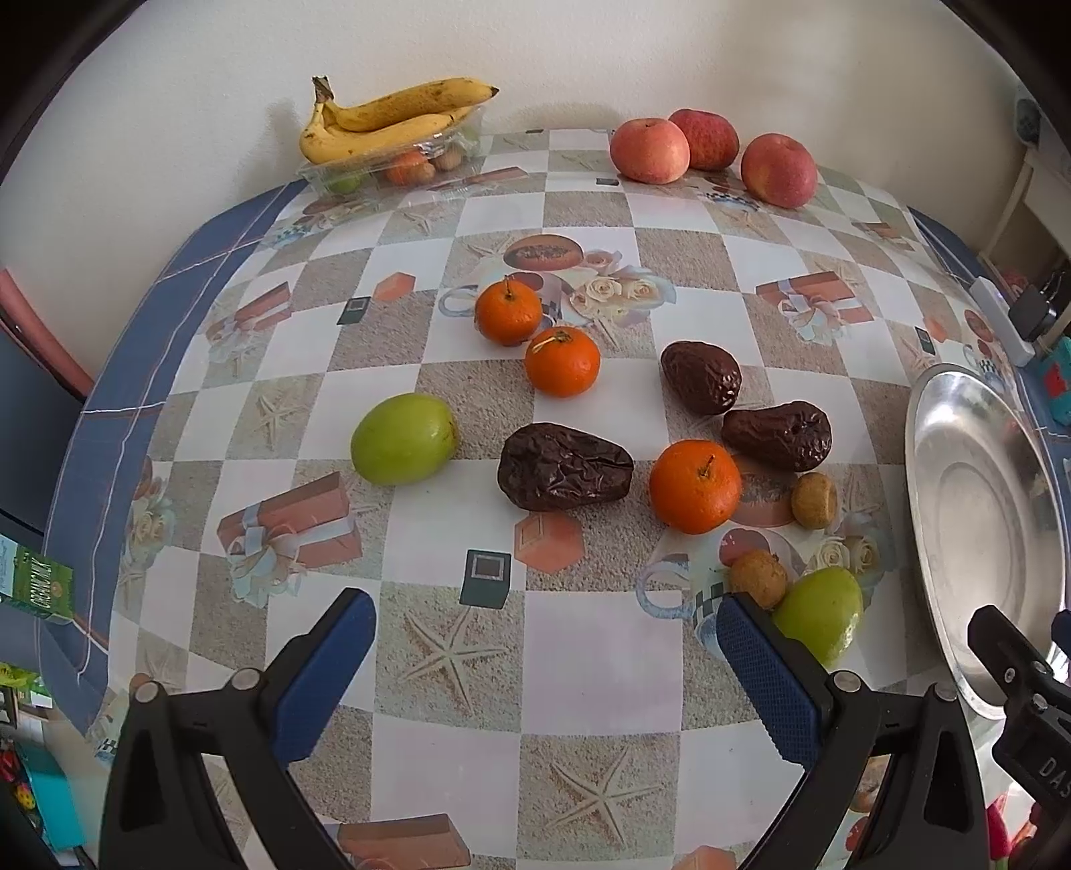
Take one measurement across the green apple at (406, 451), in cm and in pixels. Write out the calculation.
Physical size ≈ 3.9 cm
Edge pixels: (389, 398), (417, 482)
Apparent size = √((417 − 389)² + (482 − 398)²) = 89 px
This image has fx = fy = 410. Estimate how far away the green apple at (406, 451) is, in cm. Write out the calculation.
Distance = focal length × physical size / apparent size = 410 × 3.9 / 89 = 18.0 cm
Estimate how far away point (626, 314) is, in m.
0.23
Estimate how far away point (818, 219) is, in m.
0.28
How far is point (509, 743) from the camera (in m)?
0.14
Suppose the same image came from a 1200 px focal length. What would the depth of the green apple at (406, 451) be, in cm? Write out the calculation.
Distance = focal length × physical size / apparent size = 1200 × 3.9 / 89 = 52.6 cm
